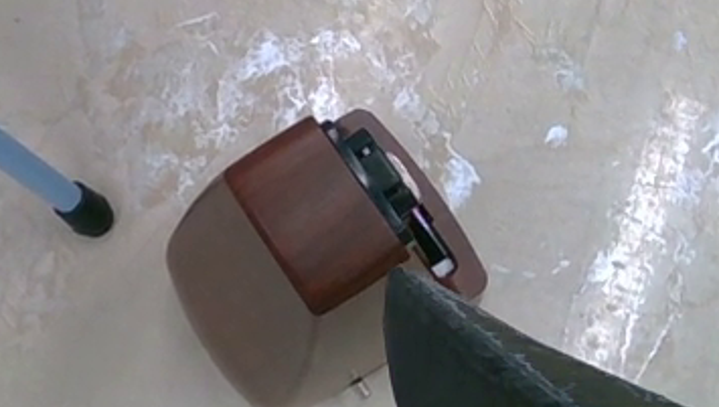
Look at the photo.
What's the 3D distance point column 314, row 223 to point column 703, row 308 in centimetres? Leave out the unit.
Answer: 26.1
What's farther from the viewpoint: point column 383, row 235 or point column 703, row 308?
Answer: point column 703, row 308
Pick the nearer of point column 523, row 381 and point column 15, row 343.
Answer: point column 523, row 381
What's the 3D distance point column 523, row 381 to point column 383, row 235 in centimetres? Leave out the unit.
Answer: 9.0
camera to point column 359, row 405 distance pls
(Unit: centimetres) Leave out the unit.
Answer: 37.8
